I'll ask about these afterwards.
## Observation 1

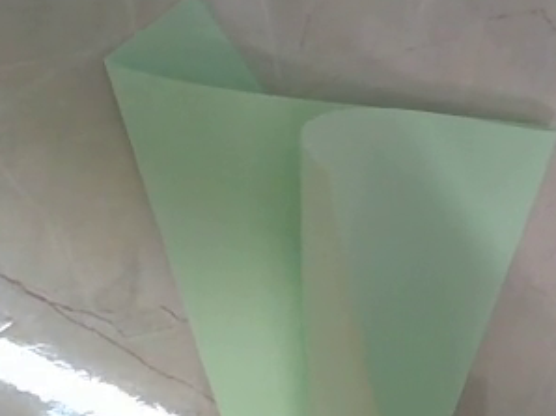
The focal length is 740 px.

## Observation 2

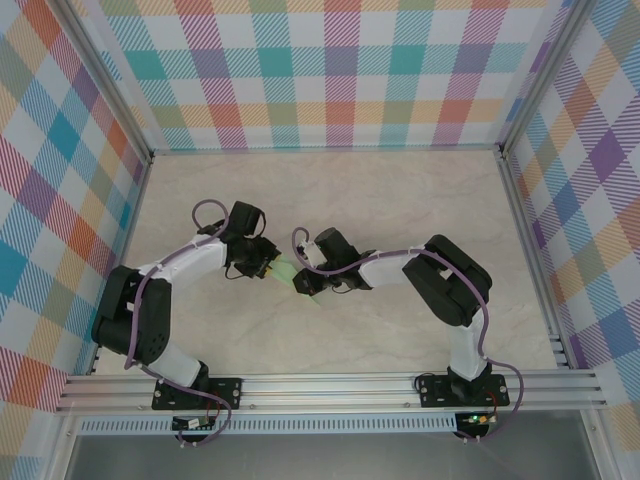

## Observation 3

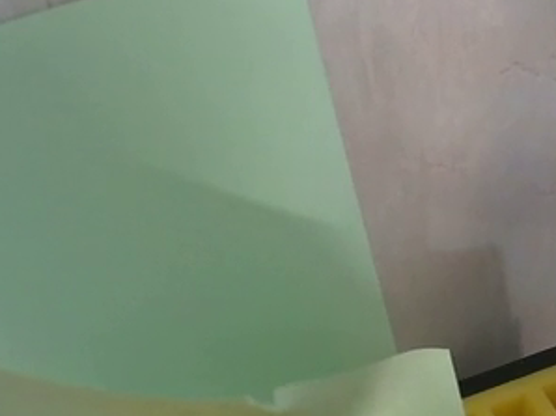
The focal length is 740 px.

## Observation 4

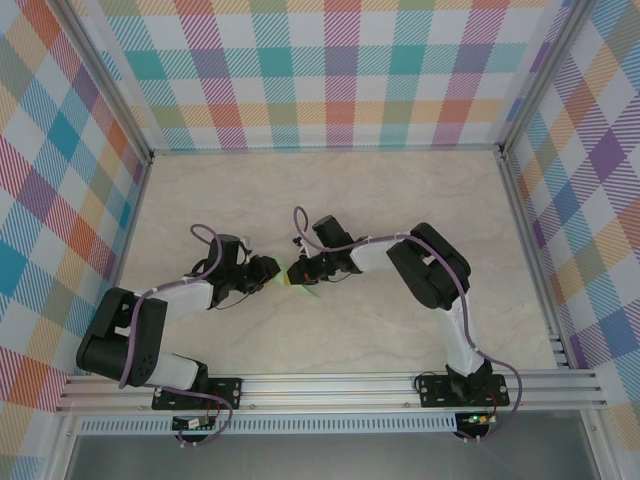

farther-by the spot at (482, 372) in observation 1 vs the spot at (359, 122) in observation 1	3.5cm
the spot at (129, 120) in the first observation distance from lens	11.0cm
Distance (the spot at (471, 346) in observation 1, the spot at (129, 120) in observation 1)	8.7cm
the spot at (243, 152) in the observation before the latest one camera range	11.4cm
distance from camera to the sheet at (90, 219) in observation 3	10.0cm
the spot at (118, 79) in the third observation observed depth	10.0cm
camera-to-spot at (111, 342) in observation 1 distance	12.5cm
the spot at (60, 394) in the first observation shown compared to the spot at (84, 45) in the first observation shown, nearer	The spot at (84, 45) in the first observation shown
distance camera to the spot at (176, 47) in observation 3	10.5cm
